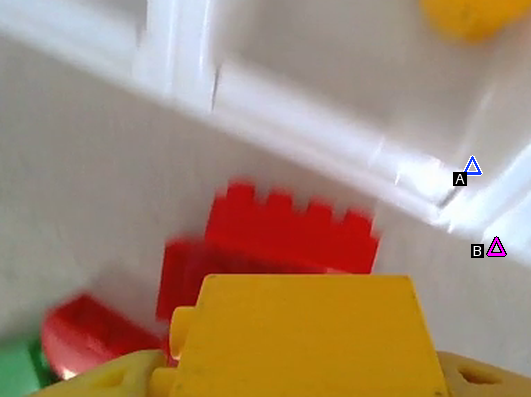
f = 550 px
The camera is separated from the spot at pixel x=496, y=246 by 227 mm.
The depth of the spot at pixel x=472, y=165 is 184 mm.
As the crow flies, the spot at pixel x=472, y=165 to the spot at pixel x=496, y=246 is 60 mm.
